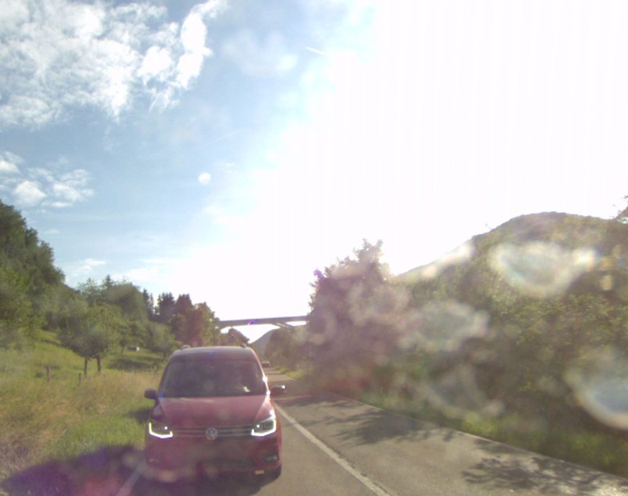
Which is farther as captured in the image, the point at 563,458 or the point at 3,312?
the point at 3,312

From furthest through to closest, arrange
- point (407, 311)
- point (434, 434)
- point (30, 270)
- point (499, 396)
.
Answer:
point (30, 270) → point (407, 311) → point (499, 396) → point (434, 434)

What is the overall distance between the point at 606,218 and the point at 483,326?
5.69 metres

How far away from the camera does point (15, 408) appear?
920 cm

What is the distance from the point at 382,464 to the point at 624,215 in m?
16.5

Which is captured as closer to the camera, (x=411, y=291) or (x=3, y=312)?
(x=3, y=312)

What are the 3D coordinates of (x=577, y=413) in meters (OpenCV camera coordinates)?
(5.48, 3.63, 12.18)

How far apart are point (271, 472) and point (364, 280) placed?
27703mm

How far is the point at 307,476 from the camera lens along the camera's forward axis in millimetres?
7017

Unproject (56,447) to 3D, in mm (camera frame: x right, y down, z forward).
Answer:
(-4274, 3244, 7609)

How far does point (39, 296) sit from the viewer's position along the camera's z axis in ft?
193

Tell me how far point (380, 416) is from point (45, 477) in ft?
32.7

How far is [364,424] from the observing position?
12.7m

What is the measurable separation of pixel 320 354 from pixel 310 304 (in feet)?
15.2

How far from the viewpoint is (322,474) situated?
7.16 meters

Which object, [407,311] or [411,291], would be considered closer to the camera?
[407,311]

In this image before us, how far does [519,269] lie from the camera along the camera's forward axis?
2273cm

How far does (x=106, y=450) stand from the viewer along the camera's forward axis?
26.9ft

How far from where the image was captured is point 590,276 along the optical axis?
19669 millimetres

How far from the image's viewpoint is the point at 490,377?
15599 mm

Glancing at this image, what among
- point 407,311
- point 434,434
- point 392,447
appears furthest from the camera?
point 407,311

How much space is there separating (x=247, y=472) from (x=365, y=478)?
6.52 feet

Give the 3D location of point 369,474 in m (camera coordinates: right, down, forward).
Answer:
(0.78, 3.17, 7.21)
